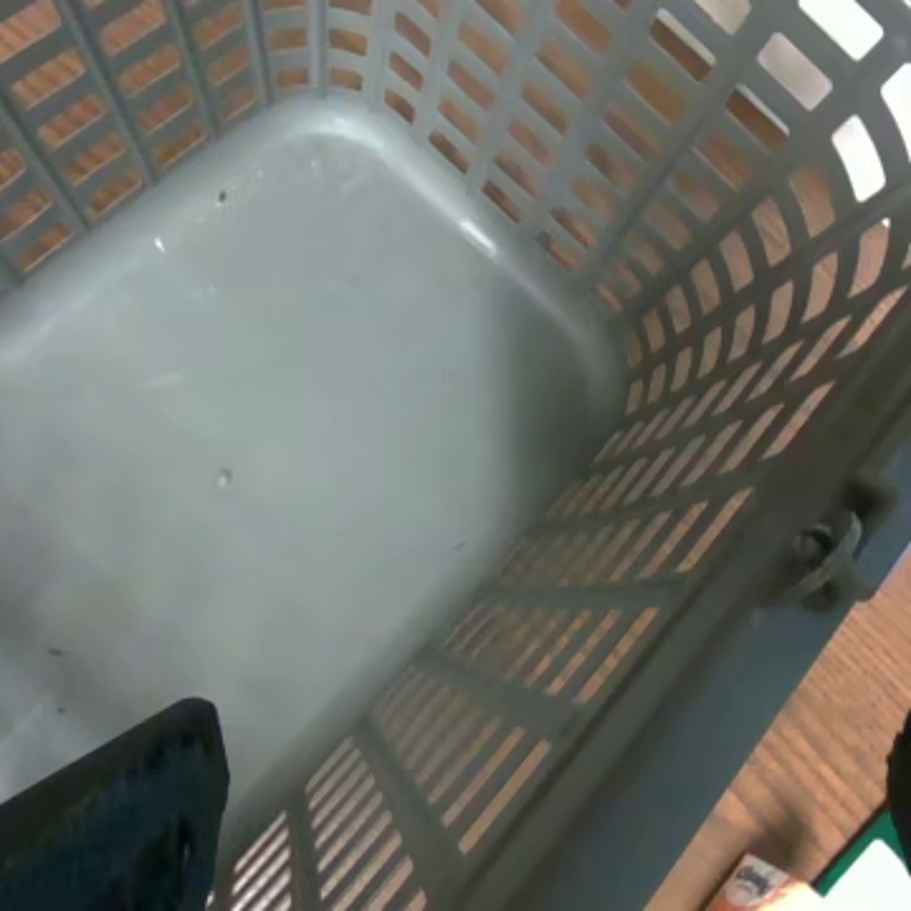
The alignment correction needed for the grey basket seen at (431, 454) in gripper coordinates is 2in left and 4in down.
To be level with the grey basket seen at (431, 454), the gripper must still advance 11in.
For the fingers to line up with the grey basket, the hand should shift 2in left.
